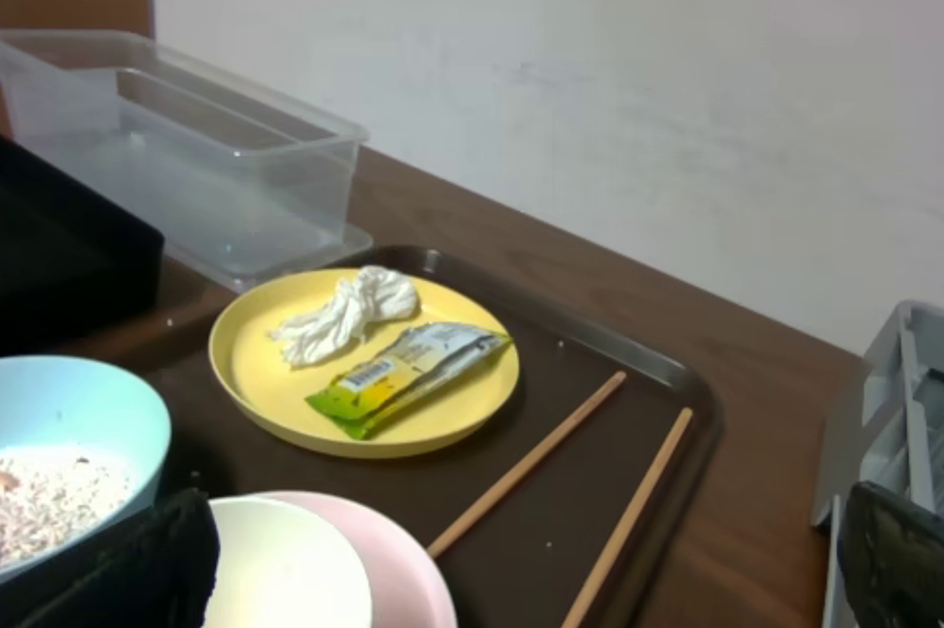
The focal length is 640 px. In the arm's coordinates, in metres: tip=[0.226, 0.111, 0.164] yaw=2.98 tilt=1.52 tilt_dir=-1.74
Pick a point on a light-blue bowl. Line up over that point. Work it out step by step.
Light-blue bowl: at (41, 400)
Going straight down, the gripper lands: below the picture
Gap right in the picture ≈ -0.196 m
Gap up in the picture ≈ 0.164 m
Picture right, in the arm's axes = (cos(yaw), sin(yaw)) = (cos(2.98), sin(2.98)) = (-0.987, 0.161)
Picture up, in the arm's axes = (-sin(yaw), cos(yaw)) = (-0.161, -0.987)
Move = gap right * picture right + gap up * picture up = -0.196 * (-0.987, 0.161) + 0.164 * (-0.161, -0.987) = (0.167, -0.193) m
New position = tip + move = (0.226, 0.111) + (0.167, -0.193) = (0.393, -0.082) m
Distance to move = sqrt(0.167^2 + (-0.193)^2) = 0.255 m
Lined up already (within 0.02 m)? 0.255 >= 0.02, so no
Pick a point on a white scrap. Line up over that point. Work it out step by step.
White scrap: at (375, 297)
Going straight down, the gripper lands: below the picture
Gap right in the picture ≈ -0.076 m
Gap up in the picture ≈ 0.323 m
Picture right, in the arm's axes = (cos(yaw), sin(yaw)) = (cos(2.98), sin(2.98)) = (-0.987, 0.161)
Picture up, in the arm's axes = (-sin(yaw), cos(yaw)) = (-0.161, -0.987)
Move = gap right * picture right + gap up * picture up = -0.076 * (-0.987, 0.161) + 0.323 * (-0.161, -0.987) = (0.023, -0.331) m
New position = tip + move = (0.226, 0.111) + (0.023, -0.331) = (0.249, -0.220) m
Distance to move = sqrt(0.023^2 + (-0.331)^2) = 0.332 m
Lined up already (within 0.02 m)? 0.332 >= 0.02, so no
